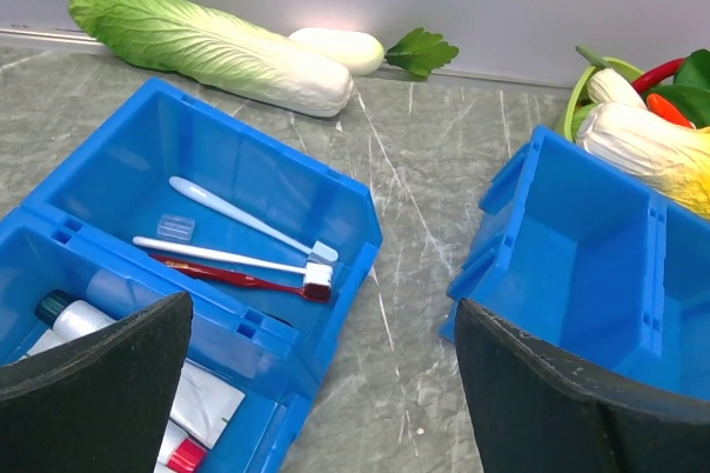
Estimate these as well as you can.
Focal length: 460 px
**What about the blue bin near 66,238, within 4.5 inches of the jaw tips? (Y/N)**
N.

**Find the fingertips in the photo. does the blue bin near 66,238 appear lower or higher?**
Higher.

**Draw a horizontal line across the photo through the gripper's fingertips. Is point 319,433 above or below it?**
Below.

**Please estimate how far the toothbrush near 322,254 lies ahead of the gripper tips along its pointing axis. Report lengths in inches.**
Around 7.9 inches.

